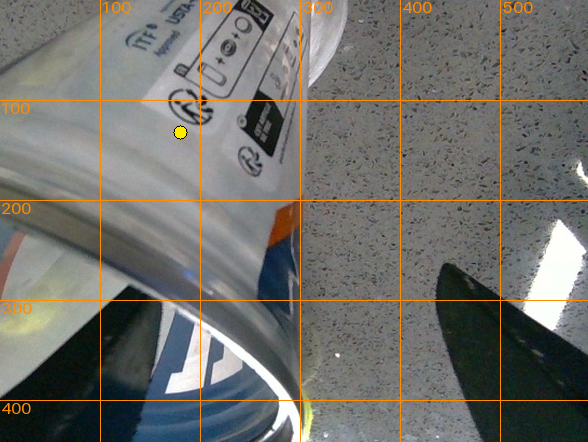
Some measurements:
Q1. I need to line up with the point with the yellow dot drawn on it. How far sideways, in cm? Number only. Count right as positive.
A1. -2.2

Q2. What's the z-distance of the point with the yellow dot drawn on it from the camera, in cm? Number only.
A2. 7.3

